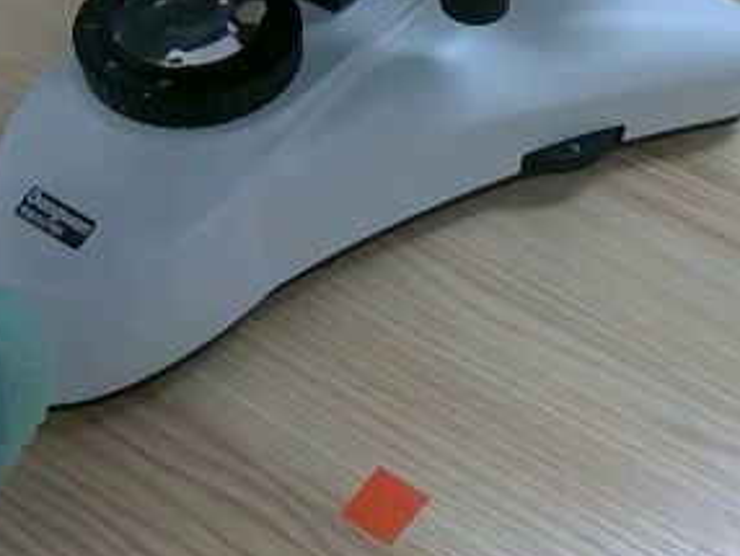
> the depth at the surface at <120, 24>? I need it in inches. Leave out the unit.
11.9
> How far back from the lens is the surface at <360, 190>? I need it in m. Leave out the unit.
0.326
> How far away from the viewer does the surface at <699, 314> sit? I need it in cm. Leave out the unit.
34.4
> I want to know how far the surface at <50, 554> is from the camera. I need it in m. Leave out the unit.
0.300
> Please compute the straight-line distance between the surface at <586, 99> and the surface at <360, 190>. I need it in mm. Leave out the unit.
88
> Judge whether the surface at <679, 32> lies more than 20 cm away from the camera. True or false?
True.
